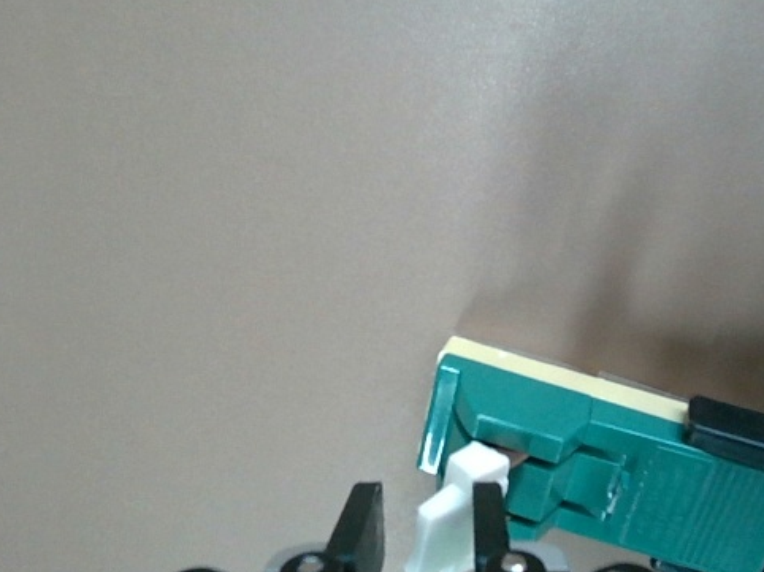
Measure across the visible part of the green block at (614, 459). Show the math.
Physical size ≈ 4.2 cm
Edges: (591, 538), (630, 409)
Size in pixels = √((630 − 591)² + (538 − 409)²) = 135 px
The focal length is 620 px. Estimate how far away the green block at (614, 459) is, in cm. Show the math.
Depth = focal length × physical size ÷ size in pixels = 620 × 4.2 ÷ 135 = 19.3 cm
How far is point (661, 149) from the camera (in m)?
0.19
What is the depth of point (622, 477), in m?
0.18
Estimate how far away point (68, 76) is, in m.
0.22
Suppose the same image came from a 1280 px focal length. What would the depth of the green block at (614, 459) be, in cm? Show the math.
Depth = focal length × physical size ÷ size in pixels = 1280 × 4.2 ÷ 135 = 39.8 cm
